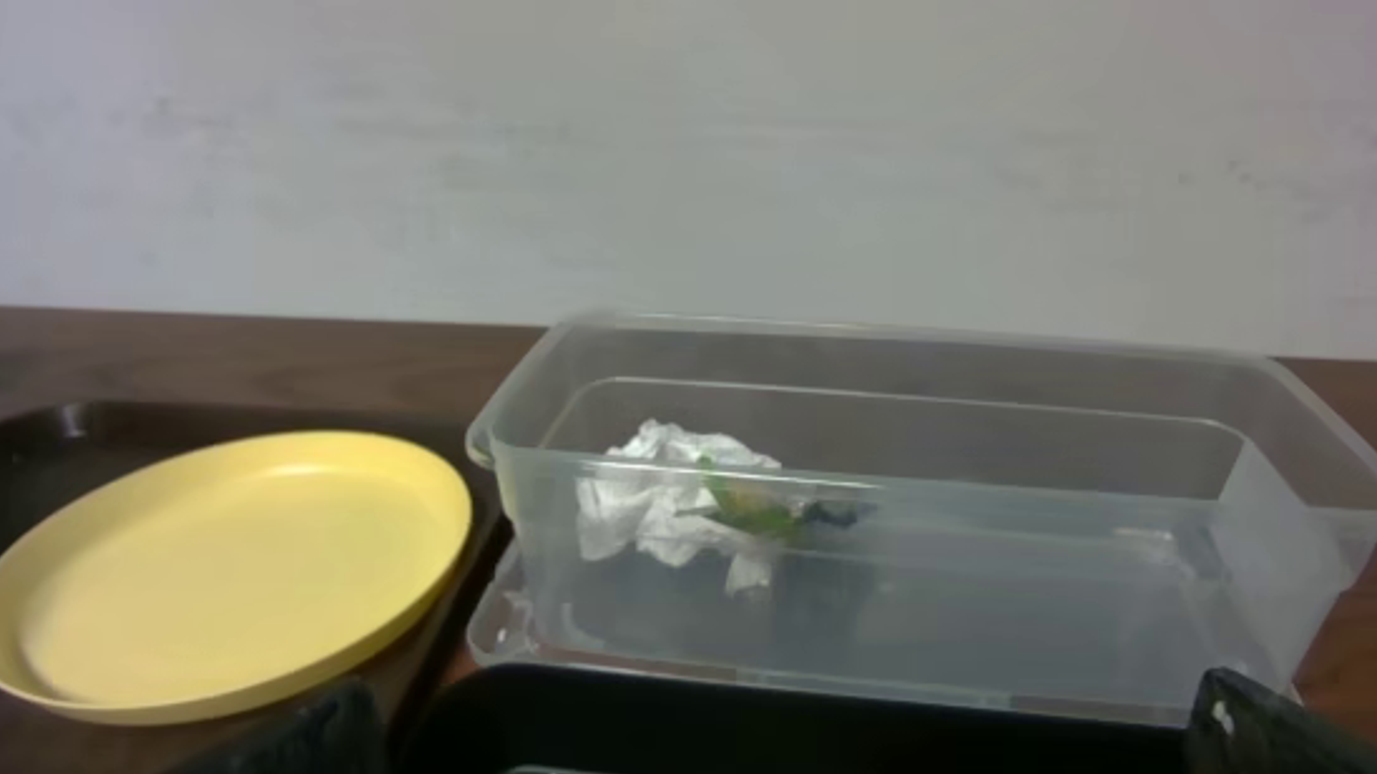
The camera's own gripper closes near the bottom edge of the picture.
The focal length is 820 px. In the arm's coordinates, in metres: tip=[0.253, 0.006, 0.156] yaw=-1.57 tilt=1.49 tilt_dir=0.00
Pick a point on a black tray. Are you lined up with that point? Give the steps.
Black tray: pixel (59, 765)
Spot straight below the gripper: below the image
Error right in the image ≈ -0.239 m
Error up in the image ≈ 0.117 m
Image right, in the arm's axes = (cos(yaw), sin(yaw)) = (cos(-1.57), sin(-1.57)) = (0.001, -1.000)
Image up, in the arm's axes = (-sin(yaw), cos(yaw)) = (1.000, 0.001)
Move = error right * image right + error up * image up = -0.239 * (0.001, -1.000) + 0.117 * (1.000, 0.001) = (0.117, 0.239) m
Target = tip + move = (0.253, 0.006) + (0.117, 0.239) = (0.370, 0.245) m
Length of the move = sqrt(0.117^2 + 0.239^2) = 0.266 m
Lined up (within 0.02 m)? 0.266 >= 0.02, so no
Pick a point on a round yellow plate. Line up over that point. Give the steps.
Round yellow plate: pixel (242, 566)
Spot straight below the gripper: below the image
Error right in the image ≈ -0.236 m
Error up in the image ≈ 0.221 m
Image right, in the arm's axes = (cos(yaw), sin(yaw)) = (cos(-1.57), sin(-1.57)) = (0.001, -1.000)
Image up, in the arm's axes = (-sin(yaw), cos(yaw)) = (1.000, 0.001)
Move = error right * image right + error up * image up = -0.236 * (0.001, -1.000) + 0.221 * (1.000, 0.001) = (0.221, 0.236) m
Target = tip + move = (0.253, 0.006) + (0.221, 0.236) = (0.474, 0.242) m
Length of the move = sqrt(0.221^2 + 0.236^2) = 0.323 m
Lined up already (within 0.02 m)? 0.323 >= 0.02, so no
